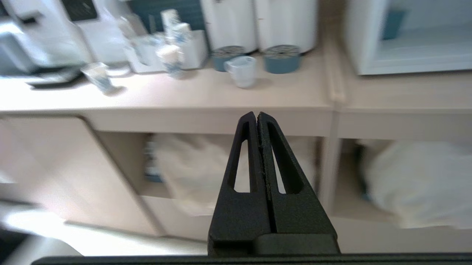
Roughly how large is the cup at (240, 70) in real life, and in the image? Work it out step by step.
True size ≈ 9.7 cm
Edges: (240, 56), (240, 87)
Size in pixels = 87 − 56 = 31 px
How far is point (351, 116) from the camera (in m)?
0.595
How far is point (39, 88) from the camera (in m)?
1.026
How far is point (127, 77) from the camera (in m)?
0.950
